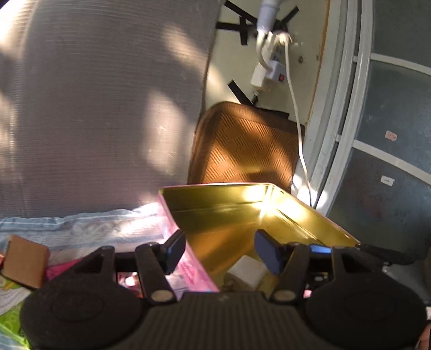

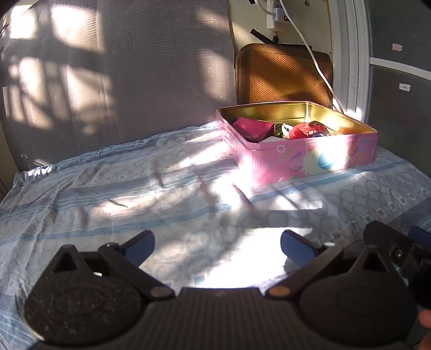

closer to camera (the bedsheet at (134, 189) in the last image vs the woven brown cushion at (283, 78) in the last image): The bedsheet.
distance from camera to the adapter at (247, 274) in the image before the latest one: 27 cm.
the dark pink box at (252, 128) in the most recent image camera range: 44 cm.
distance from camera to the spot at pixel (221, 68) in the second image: 49 cm.
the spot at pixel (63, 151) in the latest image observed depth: 47 cm.
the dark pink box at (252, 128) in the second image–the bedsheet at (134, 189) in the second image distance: 28 cm.
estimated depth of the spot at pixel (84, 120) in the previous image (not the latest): 29 cm.
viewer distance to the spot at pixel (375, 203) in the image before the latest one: 44 cm.
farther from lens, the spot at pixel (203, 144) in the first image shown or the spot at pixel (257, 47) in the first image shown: The spot at pixel (203, 144) in the first image shown.
